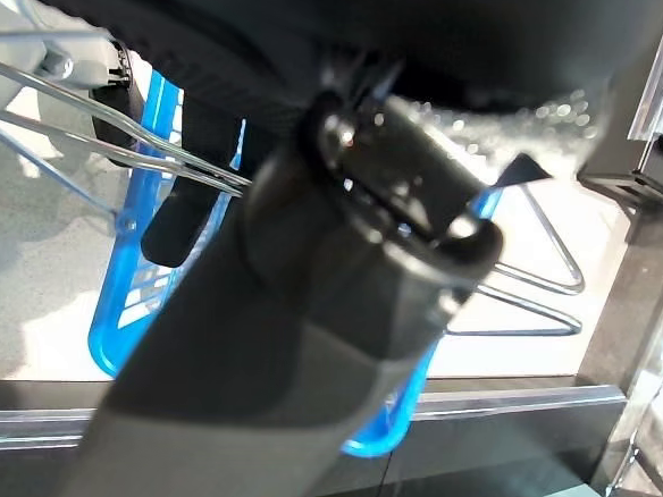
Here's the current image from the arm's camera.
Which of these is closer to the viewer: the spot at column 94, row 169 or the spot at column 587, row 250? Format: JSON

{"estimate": "spot at column 94, row 169"}

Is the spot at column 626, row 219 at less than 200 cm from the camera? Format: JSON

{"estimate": true}

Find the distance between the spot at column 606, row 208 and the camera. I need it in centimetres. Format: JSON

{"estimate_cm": 94.8}

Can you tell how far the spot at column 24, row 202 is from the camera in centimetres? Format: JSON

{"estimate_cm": 45.8}

